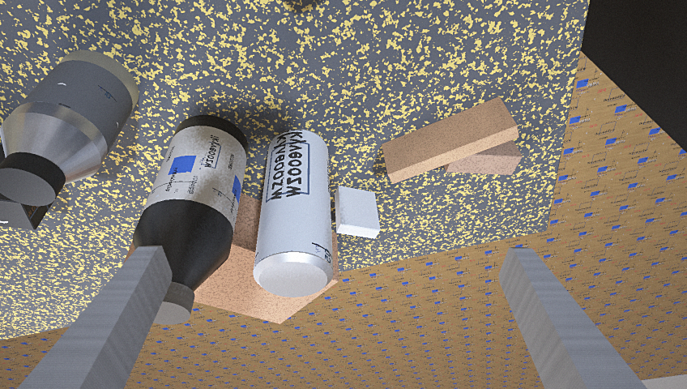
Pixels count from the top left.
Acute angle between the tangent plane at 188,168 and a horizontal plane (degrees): 90
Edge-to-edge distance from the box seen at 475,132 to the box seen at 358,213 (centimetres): 5.1
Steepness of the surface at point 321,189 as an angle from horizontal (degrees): 90
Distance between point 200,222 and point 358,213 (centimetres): 15.9
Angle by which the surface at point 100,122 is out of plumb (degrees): 0
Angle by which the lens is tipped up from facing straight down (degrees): 47
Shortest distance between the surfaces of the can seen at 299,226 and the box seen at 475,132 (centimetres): 4.8
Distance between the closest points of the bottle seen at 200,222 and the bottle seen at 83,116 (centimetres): 3.4
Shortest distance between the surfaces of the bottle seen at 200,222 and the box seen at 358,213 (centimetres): 9.3
